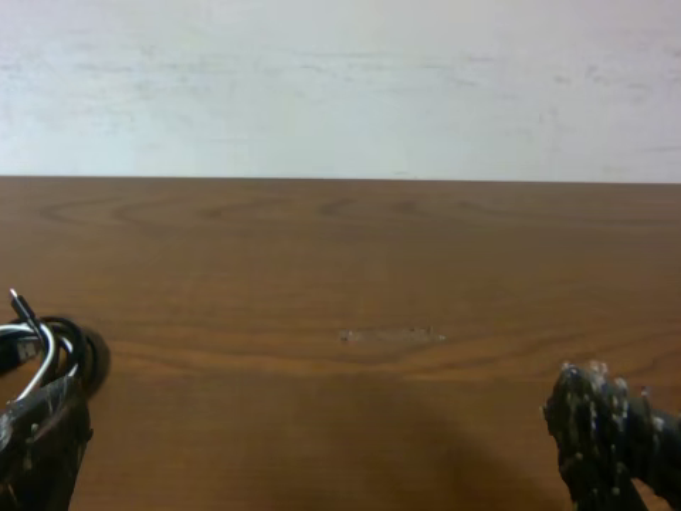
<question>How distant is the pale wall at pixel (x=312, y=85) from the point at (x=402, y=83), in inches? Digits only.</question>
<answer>4.2</answer>
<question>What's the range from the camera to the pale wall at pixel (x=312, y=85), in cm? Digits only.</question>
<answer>54.9</answer>
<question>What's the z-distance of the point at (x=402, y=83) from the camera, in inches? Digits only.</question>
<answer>21.7</answer>
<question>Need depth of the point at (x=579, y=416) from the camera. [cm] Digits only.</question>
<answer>8.7</answer>
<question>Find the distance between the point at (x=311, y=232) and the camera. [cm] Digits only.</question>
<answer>49.2</answer>
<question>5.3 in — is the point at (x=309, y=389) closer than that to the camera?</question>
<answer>Nope</answer>
